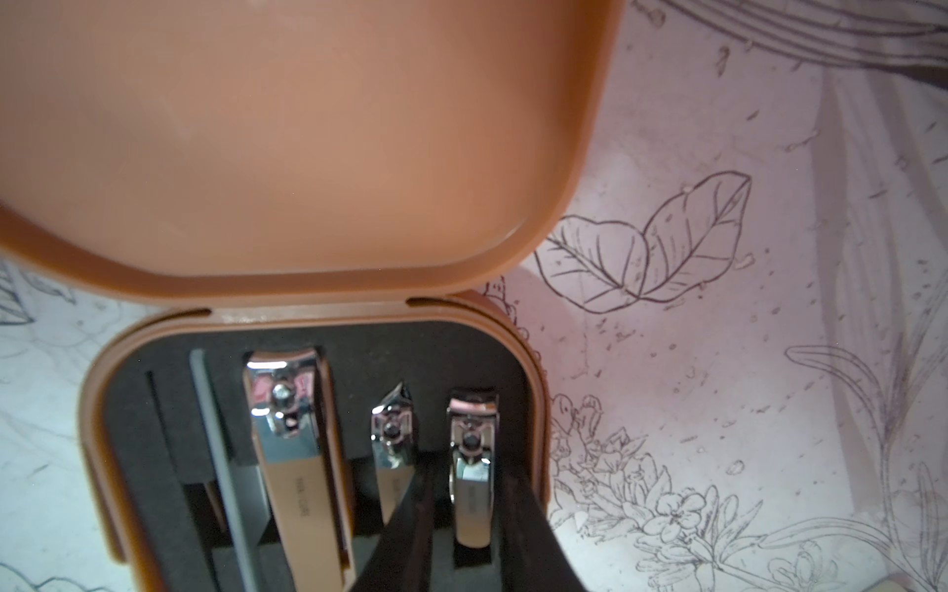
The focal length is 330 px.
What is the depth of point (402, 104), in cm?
6.7
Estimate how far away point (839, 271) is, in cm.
10.3
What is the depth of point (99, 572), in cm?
10.5
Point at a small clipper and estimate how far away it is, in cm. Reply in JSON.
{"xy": [472, 408], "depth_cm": 8.2}
